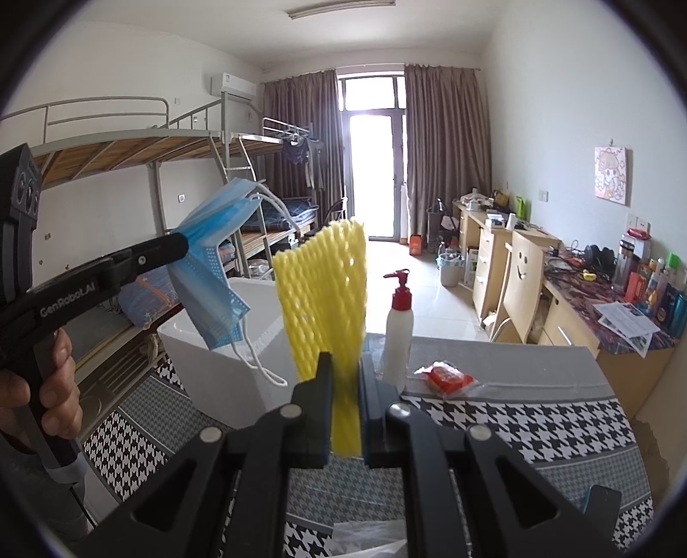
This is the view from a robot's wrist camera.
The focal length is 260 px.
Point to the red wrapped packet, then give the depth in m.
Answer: [446, 378], 0.4 metres
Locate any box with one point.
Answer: [223, 360]
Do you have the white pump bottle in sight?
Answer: yep
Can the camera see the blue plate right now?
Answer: nope
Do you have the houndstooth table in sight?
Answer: yep
